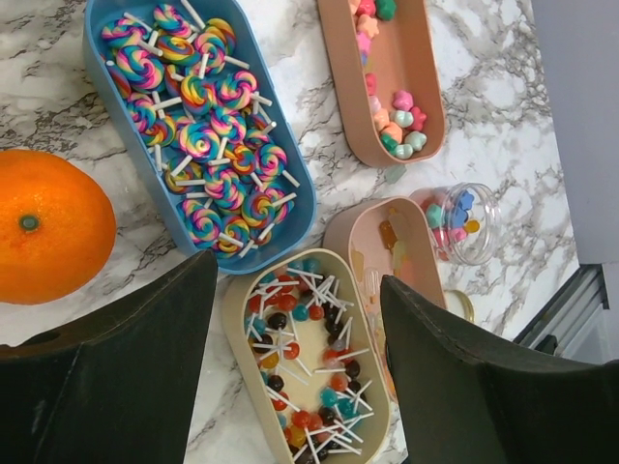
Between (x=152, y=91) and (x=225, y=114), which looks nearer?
(x=152, y=91)

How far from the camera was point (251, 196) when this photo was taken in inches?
10.77

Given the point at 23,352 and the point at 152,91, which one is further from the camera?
the point at 152,91

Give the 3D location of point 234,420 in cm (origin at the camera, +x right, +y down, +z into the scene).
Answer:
(-6.0, 14.3, 29.2)

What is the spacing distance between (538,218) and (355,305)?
16.32 inches

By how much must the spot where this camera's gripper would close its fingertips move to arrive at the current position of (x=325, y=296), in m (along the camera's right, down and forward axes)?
(0.017, 0.030, 0.162)

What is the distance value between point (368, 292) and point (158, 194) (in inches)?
8.36

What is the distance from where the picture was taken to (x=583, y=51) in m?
0.570

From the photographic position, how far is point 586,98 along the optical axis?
591mm

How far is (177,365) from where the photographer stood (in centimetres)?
10.9

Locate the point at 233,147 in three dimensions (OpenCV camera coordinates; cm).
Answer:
(-5.6, -6.4, 27.0)

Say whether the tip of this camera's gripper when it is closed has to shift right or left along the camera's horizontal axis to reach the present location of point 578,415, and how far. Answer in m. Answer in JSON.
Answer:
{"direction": "right", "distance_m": 0.037}

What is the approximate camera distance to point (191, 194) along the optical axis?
0.852 ft

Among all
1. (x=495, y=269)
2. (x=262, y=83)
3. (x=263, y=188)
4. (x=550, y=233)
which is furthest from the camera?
(x=550, y=233)

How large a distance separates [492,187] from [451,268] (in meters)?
0.139

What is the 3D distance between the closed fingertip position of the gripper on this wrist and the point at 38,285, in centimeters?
12.1

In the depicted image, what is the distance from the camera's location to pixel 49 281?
0.570 ft

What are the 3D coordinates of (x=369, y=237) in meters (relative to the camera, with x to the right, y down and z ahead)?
(0.056, 0.001, 0.366)

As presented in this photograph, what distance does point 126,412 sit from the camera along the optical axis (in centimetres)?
8.0

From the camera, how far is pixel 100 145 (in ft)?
0.788

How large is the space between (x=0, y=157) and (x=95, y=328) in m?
0.143

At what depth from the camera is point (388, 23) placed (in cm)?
37.9

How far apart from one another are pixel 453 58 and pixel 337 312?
1.124ft

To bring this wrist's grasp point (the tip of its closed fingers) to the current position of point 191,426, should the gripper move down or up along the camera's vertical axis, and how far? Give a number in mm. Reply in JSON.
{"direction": "down", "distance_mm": 119}

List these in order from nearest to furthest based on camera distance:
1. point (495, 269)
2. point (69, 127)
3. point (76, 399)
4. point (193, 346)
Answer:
point (76, 399) < point (193, 346) < point (69, 127) < point (495, 269)

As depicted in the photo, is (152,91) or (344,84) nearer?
(152,91)
